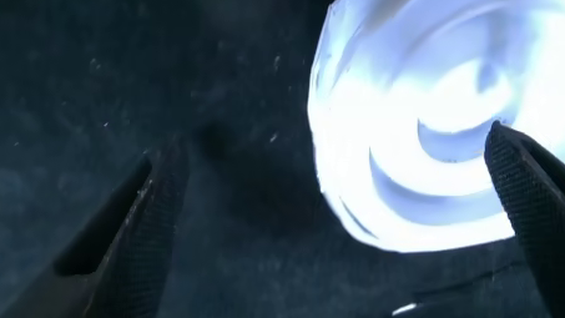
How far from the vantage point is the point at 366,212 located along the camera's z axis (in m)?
0.129

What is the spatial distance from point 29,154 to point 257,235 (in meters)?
0.089

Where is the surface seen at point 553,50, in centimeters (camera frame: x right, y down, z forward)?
(7.3, -2.9, 10.4)

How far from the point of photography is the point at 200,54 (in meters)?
0.130

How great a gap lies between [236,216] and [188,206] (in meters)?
0.019

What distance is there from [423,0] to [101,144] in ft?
0.371

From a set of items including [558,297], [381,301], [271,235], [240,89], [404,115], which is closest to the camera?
[558,297]

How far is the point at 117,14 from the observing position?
0.121m

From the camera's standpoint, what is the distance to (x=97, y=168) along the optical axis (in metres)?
0.148

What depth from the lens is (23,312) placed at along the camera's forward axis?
0.069 m

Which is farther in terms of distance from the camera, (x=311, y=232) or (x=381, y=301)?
(x=381, y=301)

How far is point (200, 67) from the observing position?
132 mm

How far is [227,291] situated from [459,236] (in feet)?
0.352

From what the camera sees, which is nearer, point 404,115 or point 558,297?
point 558,297

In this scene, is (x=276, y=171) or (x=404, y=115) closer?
(x=404, y=115)

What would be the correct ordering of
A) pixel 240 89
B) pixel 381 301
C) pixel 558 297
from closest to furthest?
pixel 558 297 → pixel 240 89 → pixel 381 301

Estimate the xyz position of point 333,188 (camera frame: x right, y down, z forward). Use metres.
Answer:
(0.016, 0.009, 0.123)

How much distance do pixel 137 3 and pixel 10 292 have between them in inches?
5.36

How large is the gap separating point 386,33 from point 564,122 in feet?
0.230

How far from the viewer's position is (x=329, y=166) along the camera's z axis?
11.8 cm

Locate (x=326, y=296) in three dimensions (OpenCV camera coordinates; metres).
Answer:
(0.022, 0.068, 0.200)

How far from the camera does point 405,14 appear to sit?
9.3 centimetres

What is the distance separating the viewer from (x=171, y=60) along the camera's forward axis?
13.0 centimetres
